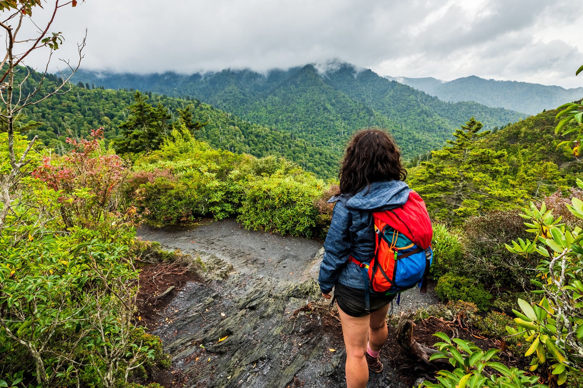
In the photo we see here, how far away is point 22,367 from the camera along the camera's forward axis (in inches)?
79.5

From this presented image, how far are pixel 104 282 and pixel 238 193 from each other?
21.8 feet

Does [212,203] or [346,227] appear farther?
[212,203]

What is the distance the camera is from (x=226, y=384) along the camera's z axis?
2795mm

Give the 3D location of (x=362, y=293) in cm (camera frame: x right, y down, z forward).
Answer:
(49, 69, 180)

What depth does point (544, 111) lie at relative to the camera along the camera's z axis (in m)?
31.8

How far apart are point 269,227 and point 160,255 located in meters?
2.96

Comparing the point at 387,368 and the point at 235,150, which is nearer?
the point at 387,368

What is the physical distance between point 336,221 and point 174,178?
7639 millimetres

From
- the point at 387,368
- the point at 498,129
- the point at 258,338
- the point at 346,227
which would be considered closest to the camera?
the point at 346,227

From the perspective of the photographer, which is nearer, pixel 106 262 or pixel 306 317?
pixel 106 262

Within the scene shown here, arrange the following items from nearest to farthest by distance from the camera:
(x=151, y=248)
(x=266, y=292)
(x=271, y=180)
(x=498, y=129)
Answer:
(x=266, y=292), (x=151, y=248), (x=271, y=180), (x=498, y=129)

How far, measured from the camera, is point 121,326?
7.40 feet

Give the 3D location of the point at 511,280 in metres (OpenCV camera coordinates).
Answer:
(3.21, 1.25, 3.66)

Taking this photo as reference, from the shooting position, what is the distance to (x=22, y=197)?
2.65 m

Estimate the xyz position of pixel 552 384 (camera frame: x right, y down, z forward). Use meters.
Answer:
(1.83, 1.33, 1.77)

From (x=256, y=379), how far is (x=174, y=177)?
22.7ft

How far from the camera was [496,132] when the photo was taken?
36.8 metres

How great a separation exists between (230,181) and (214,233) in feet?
6.90

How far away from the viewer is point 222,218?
8557 millimetres

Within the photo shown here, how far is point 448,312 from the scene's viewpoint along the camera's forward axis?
10.5 feet

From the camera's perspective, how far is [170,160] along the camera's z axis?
12982 mm

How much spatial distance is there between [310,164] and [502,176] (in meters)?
53.1
